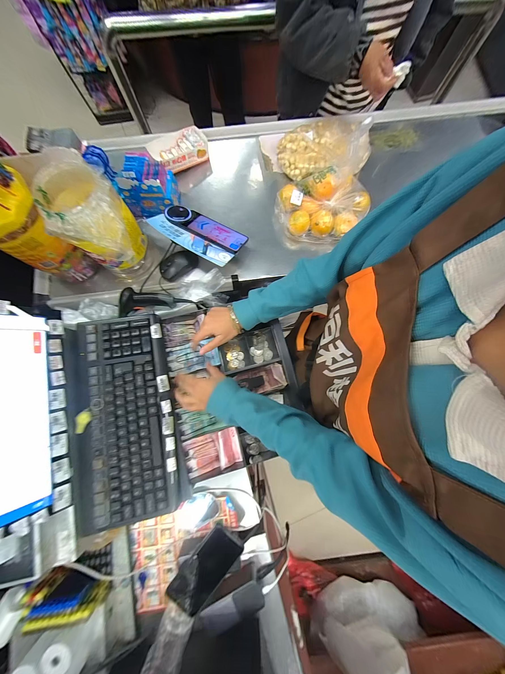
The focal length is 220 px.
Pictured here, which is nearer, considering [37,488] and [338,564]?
[37,488]

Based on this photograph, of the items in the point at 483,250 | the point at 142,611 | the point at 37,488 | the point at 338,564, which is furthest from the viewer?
the point at 338,564

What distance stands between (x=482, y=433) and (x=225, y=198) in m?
0.773

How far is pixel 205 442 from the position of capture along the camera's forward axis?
0.516m

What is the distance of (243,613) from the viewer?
0.450m

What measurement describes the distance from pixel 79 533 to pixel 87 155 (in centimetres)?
82.3

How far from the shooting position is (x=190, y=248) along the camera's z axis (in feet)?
1.841

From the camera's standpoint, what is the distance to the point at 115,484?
15.80 inches

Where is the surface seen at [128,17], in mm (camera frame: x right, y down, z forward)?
(-482, -1242, 857)

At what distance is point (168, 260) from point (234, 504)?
64.9cm

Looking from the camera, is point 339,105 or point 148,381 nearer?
point 148,381

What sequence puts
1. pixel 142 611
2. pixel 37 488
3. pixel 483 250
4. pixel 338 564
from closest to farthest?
pixel 483 250 → pixel 37 488 → pixel 142 611 → pixel 338 564

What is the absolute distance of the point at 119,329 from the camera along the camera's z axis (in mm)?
457

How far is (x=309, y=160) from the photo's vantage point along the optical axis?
0.631 metres

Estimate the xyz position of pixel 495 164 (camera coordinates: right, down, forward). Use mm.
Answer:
(188, -134, 170)

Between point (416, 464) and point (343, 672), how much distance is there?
127.1cm

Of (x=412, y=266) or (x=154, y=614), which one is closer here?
(x=412, y=266)

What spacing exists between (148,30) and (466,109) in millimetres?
1244

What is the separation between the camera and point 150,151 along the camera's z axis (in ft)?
2.295

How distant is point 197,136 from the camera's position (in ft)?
2.241

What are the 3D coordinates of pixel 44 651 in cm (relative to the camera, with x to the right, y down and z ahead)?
(-35.3, 53.2, 37.3)

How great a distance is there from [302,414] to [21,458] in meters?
0.460

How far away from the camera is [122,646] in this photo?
0.444m
